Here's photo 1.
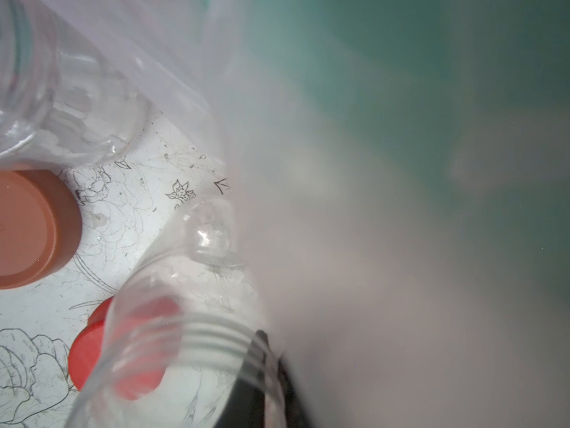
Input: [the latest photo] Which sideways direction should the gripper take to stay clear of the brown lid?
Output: Right
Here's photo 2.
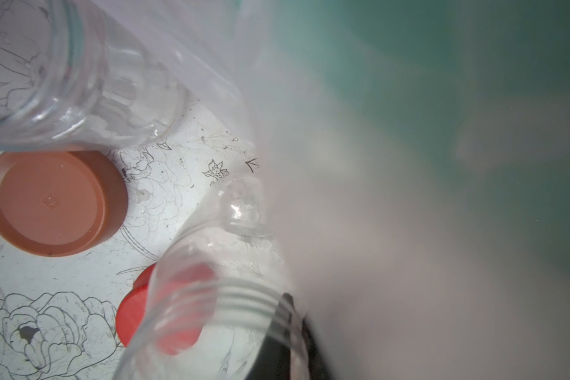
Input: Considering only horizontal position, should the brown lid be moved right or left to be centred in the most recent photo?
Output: Right
